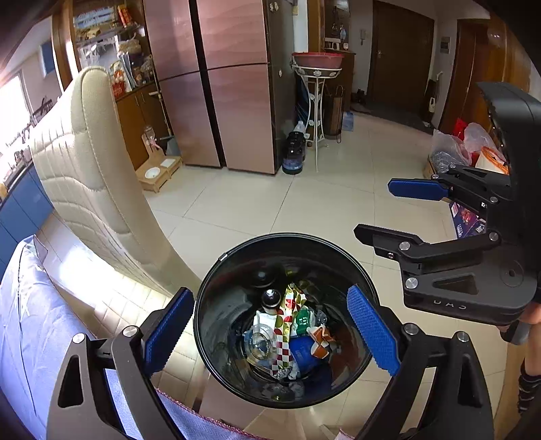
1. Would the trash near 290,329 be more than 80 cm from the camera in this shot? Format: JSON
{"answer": false}
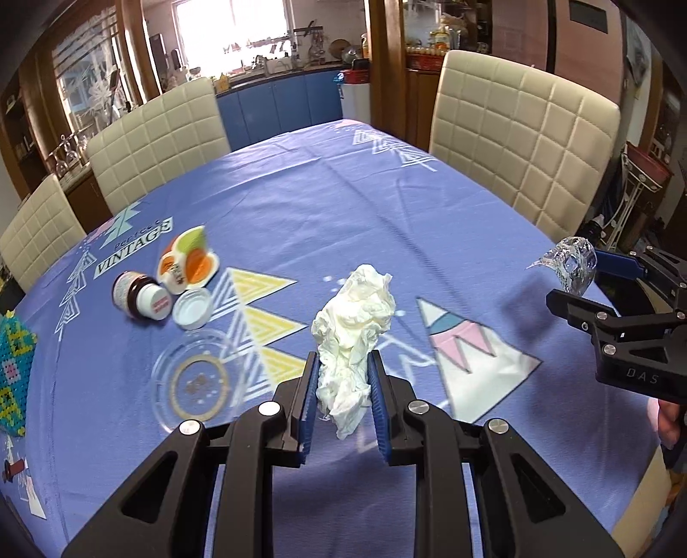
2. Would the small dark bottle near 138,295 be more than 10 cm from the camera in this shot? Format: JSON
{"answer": true}
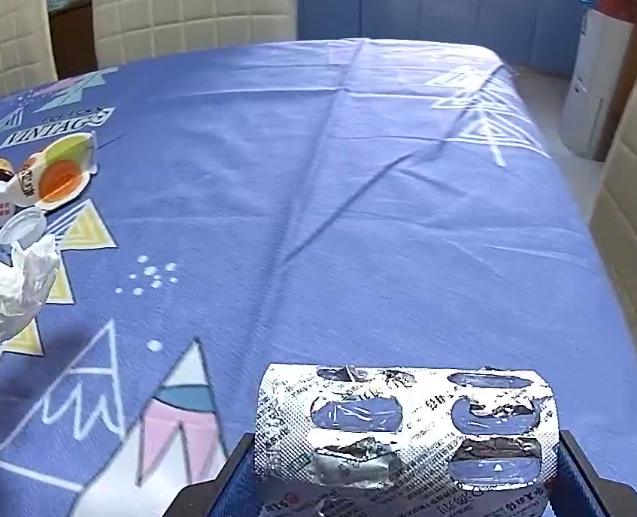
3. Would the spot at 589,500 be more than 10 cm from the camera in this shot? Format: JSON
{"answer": false}
